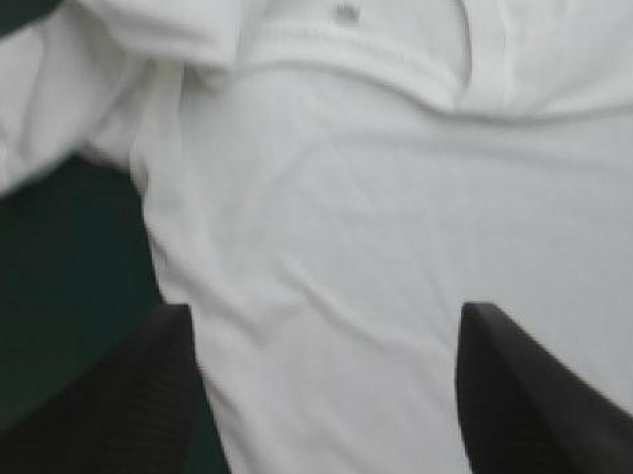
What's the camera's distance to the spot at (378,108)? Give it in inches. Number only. 13.8
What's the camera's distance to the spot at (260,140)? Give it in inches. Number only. 13.7
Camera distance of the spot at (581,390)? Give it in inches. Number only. 3.5
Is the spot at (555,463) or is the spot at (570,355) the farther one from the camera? spot at (570,355)
